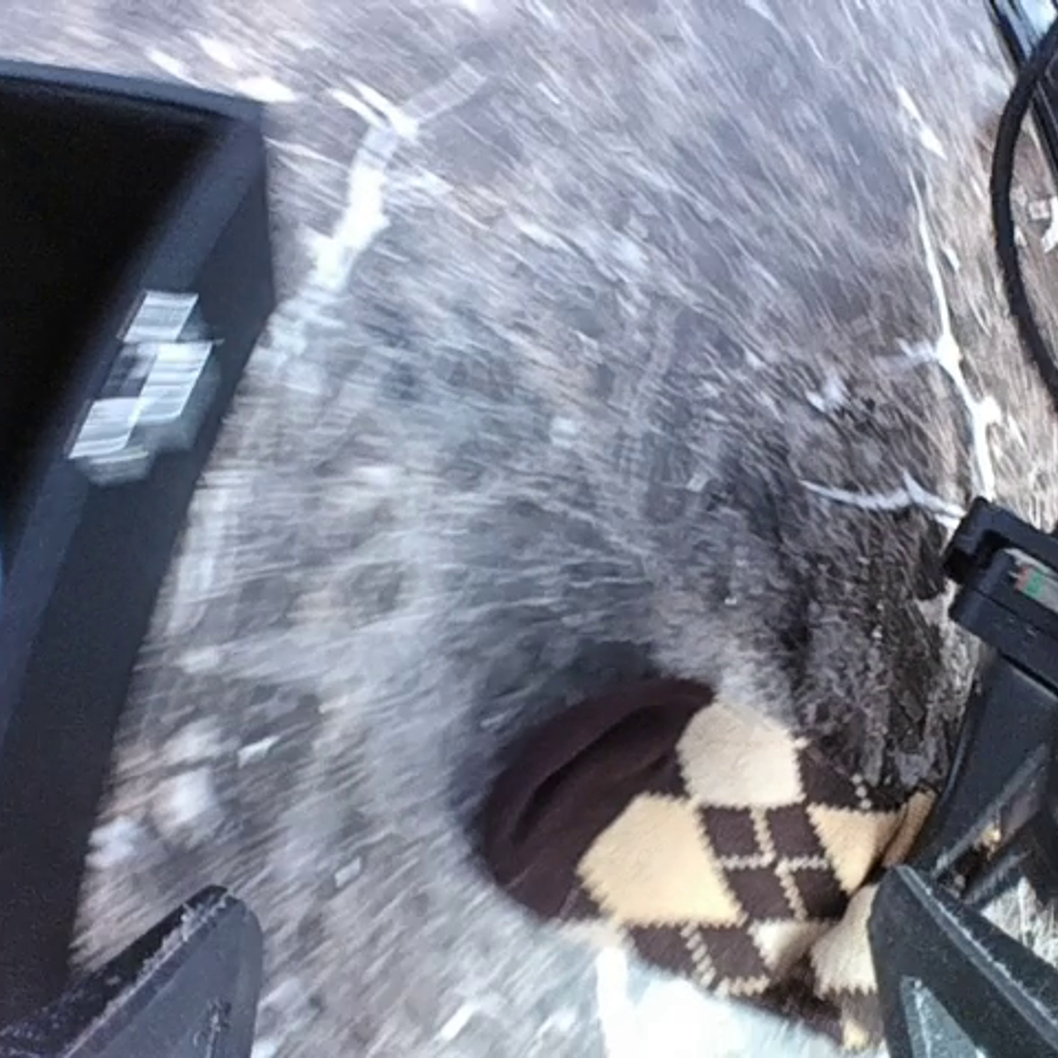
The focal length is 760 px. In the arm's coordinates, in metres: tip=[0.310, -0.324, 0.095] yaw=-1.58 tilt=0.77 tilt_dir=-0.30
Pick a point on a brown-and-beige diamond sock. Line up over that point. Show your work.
Brown-and-beige diamond sock: pixel (664, 821)
Going straight down, the gripper lands at: (474, 865)
Offset right in the picture: about 0.045 m
Offset up in the picture: about 0.009 m
Picture right, in the arm's axes = (cos(yaw), sin(yaw)) = (cos(-1.58), sin(-1.58)) = (-0.009, -1.000)
Picture up, in the arm's axes = (-sin(yaw), cos(yaw)) = (1.000, -0.009)
Move = offset right * picture right + offset up * picture up = 0.045 * (-0.009, -1.000) + 0.009 * (1.000, -0.009) = (0.009, -0.045) m
Goal = tip + move = (0.310, -0.324) + (0.009, -0.045) = (0.319, -0.369) m
Length of the move = sqrt(0.009^2 + (-0.045)^2) = 0.046 m
Lined up already (within 0.02 m)? 0.046 >= 0.02, so no
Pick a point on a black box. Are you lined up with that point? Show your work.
Black box: pixel (95, 199)
Going straight down, the gripper lands at: (474, 865)
Offset right in the picture: about -0.098 m
Offset up in the picture: about 0.139 m
Picture right, in the arm's axes = (cos(yaw), sin(yaw)) = (cos(-1.58), sin(-1.58)) = (-0.009, -1.000)
Picture up, in the arm's axes = (-sin(yaw), cos(yaw)) = (1.000, -0.009)
Move = offset right * picture right + offset up * picture up = -0.098 * (-0.009, -1.000) + 0.139 * (1.000, -0.009) = (0.140, 0.097) m
Goal = tip + move = (0.310, -0.324) + (0.140, 0.097) = (0.450, -0.227) m
Length of the move = sqrt(0.140^2 + 0.097^2) = 0.170 m
Lined up (within 0.02 m)? 0.170 >= 0.02, so no
